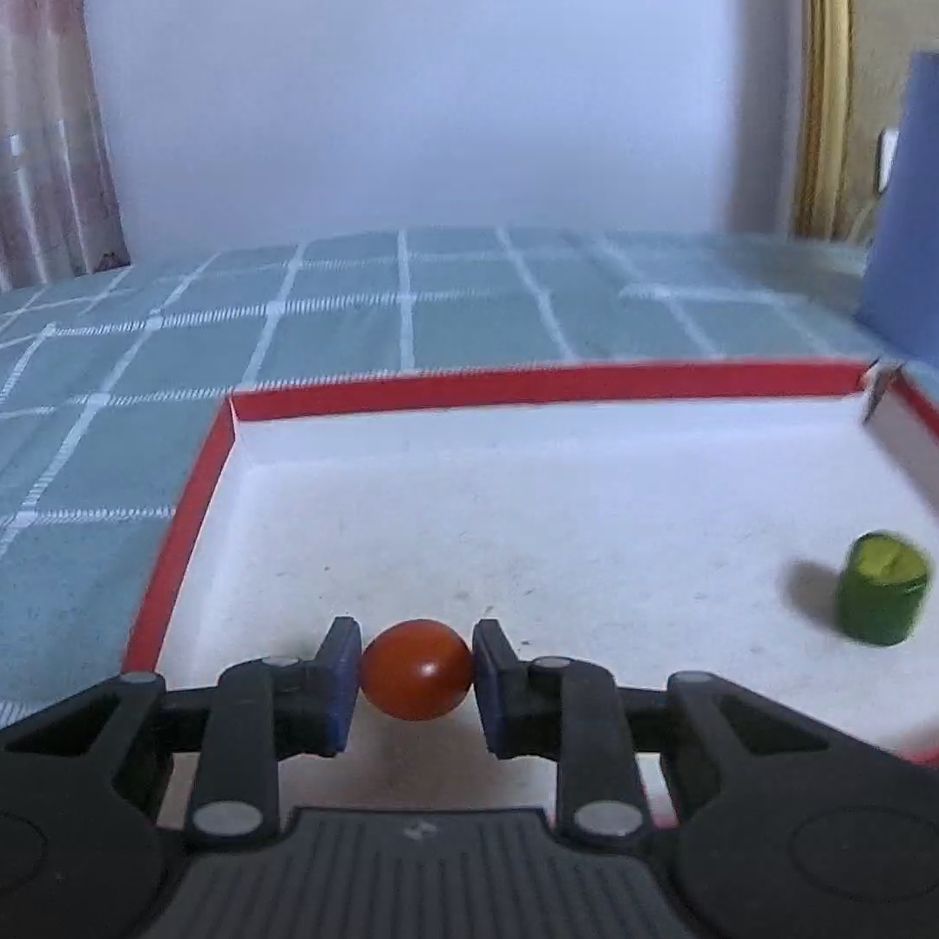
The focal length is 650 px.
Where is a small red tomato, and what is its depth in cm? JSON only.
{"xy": [416, 670], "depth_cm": 13.5}
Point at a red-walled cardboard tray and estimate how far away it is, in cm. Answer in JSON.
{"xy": [525, 378], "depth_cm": 26.6}
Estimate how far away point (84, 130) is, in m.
1.014
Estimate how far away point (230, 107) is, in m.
0.968
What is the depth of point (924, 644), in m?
0.172
